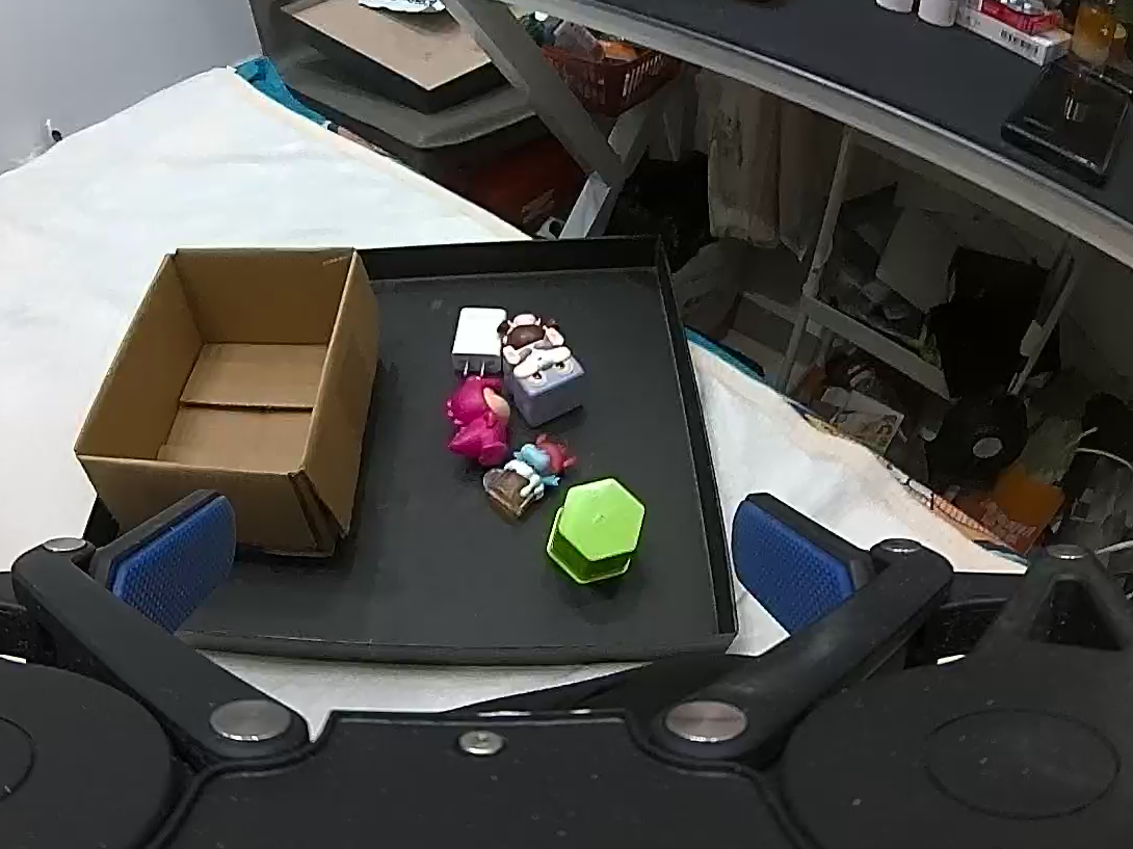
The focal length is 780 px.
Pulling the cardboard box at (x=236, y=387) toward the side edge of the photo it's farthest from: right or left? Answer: Right
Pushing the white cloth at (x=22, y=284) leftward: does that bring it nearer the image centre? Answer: No
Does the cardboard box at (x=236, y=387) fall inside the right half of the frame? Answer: No
